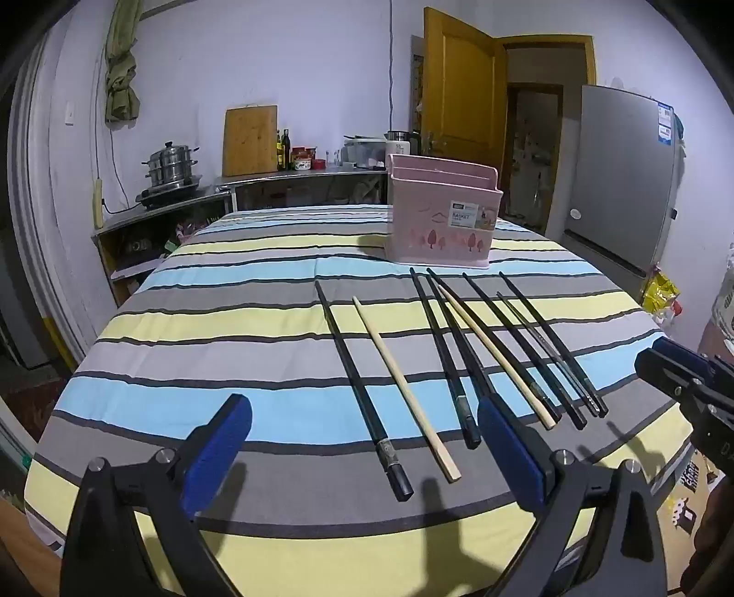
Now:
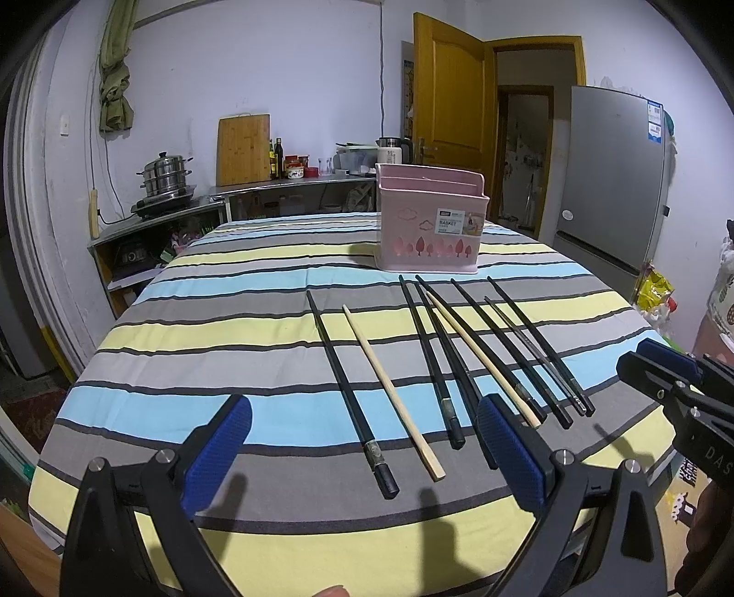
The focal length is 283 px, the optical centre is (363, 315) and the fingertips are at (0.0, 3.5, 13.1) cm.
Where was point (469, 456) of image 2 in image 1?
[486, 456]
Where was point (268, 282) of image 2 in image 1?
[275, 271]
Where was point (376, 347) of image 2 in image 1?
[388, 341]
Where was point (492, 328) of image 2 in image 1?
[505, 324]
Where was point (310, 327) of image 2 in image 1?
[319, 319]
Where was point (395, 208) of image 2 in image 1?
[408, 199]
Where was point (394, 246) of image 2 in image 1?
[406, 238]
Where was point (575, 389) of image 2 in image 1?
[588, 389]
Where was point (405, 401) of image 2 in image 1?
[418, 397]
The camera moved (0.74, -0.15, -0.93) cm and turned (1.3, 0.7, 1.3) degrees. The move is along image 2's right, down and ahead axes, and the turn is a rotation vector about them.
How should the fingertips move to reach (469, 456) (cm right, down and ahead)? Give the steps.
In image 1: (486, 456)
Lens distortion: too large to triangulate
Depth by eye ≈ 15.0 cm
Right of the camera ≈ 6.6 cm
Down from the camera ≈ 8.7 cm
Offset = (right, down, depth) - fingertips = (6.6, 8.7, 15.0) - (0.0, 3.5, 13.1) = (6.6, 5.2, 1.9) cm
If I closed now, would that point be between the fingertips? no
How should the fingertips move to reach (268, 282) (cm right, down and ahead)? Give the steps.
In image 1: (275, 271)
Lens distortion: small
With the camera's turn undone = (275, 271) rotated by (-1.3, -0.7, -1.3) degrees = (271, 279)
Parallax in x = 271 - 268 = 3 px, too small to triangulate
Depth by eye ≈ 33.4 cm
Right of the camera ≈ -11.7 cm
Down from the camera ≈ -4.1 cm
Offset = (right, down, depth) - fingertips = (-11.7, -4.1, 33.4) - (0.0, 3.5, 13.1) = (-11.7, -7.6, 20.3) cm
If I closed now, would that point be between the fingertips? no
